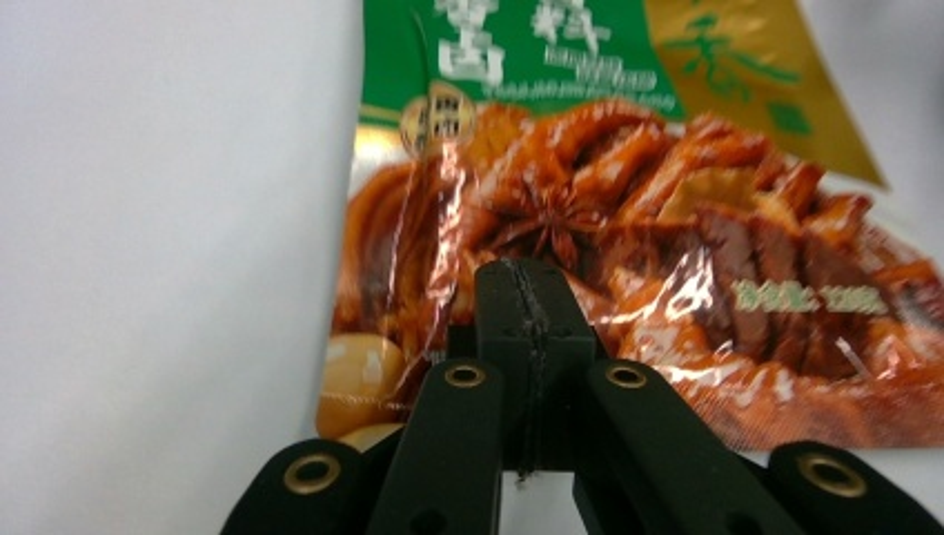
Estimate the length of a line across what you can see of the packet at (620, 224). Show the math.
Physical size ≈ 15.1 cm
Edges: (346, 224), (882, 224)
Size in the image = 882 - 346 = 536 px
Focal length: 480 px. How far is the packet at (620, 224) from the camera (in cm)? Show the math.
Distance from the camera = focal length × physical size / size in the image = 480 × 15.1 / 536 = 13.5 cm
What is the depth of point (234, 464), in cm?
10.8
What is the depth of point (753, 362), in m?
0.114
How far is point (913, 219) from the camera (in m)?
0.140
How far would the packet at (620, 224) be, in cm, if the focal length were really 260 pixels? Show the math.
Distance from the camera = focal length × physical size / size in the image = 260 × 15.1 / 536 = 7.3 cm
